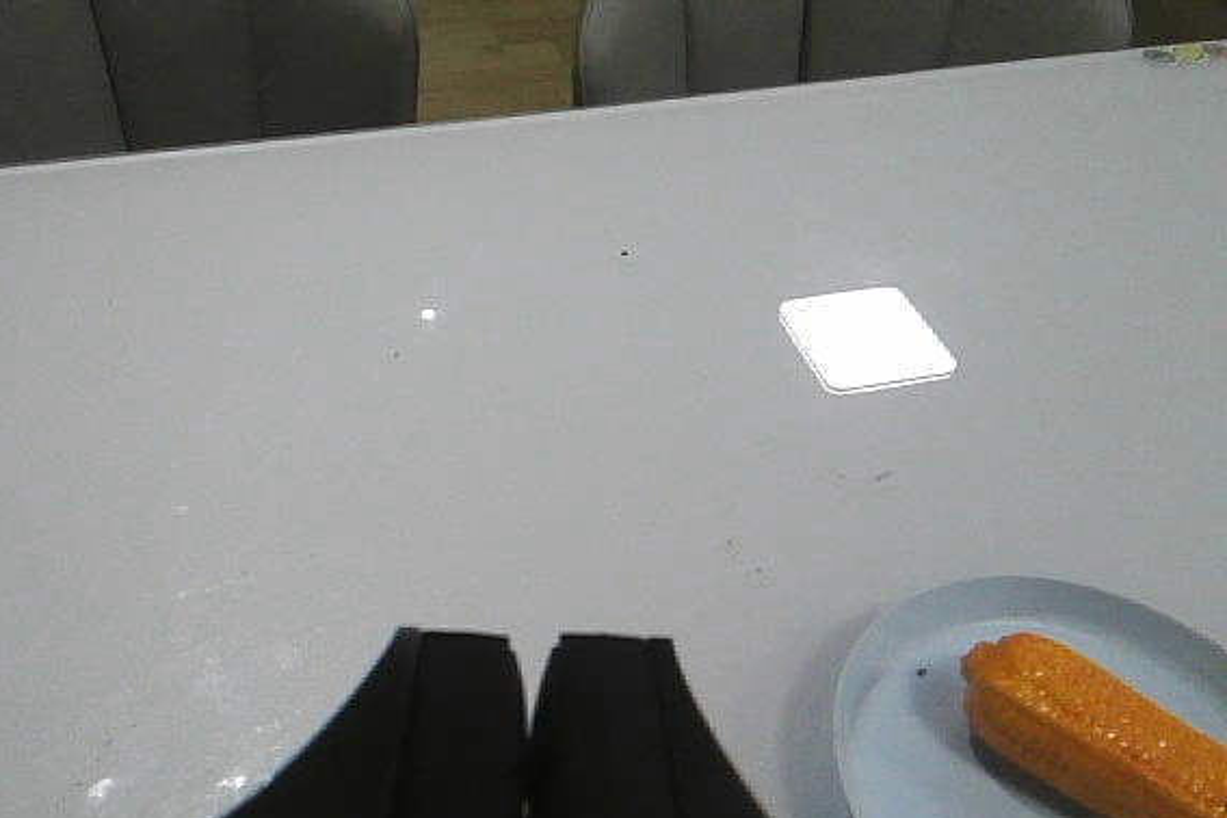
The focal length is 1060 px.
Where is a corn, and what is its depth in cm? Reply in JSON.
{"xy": [1046, 708], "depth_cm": 38.2}
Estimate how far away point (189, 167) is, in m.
0.72
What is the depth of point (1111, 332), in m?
0.61
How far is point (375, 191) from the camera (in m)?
0.70
